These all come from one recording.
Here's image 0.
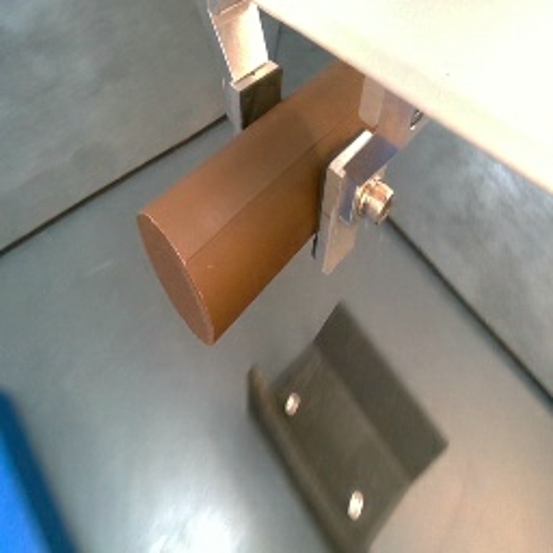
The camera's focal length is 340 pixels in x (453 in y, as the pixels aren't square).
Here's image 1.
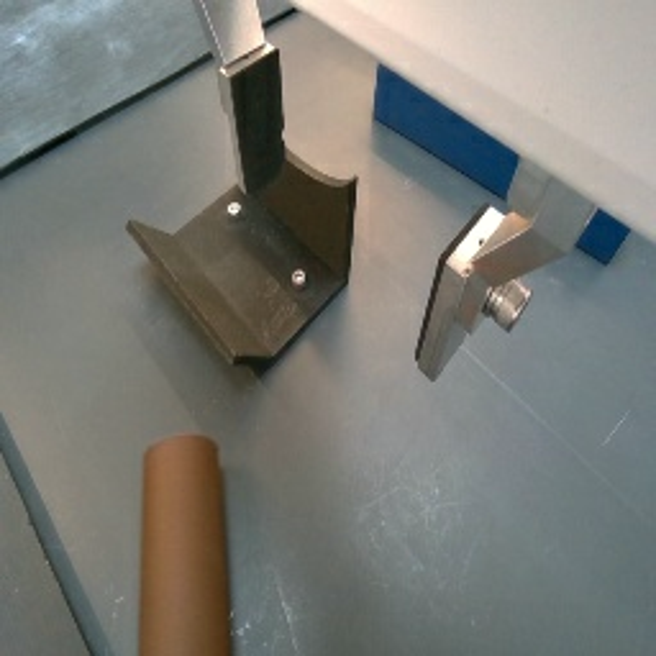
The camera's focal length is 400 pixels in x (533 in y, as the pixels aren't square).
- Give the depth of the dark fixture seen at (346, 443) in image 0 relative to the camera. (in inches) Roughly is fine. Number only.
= 11
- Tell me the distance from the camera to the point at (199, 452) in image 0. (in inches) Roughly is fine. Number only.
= 11
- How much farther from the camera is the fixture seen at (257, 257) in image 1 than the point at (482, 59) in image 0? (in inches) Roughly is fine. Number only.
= 10
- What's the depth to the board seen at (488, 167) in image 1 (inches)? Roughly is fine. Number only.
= 13
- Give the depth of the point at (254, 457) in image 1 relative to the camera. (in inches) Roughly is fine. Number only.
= 10
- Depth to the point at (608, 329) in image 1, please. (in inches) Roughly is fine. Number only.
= 11
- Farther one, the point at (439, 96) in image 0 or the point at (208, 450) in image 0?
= point at (208, 450) in image 0
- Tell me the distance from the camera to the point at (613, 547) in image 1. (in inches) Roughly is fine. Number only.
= 9
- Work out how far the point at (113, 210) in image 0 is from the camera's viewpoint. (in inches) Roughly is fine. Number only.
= 15
